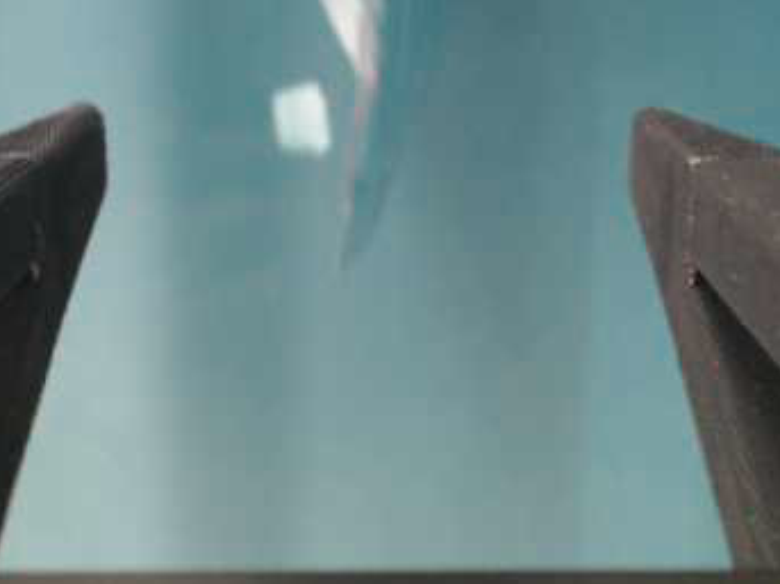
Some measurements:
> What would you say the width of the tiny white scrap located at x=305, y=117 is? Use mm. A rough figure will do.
14
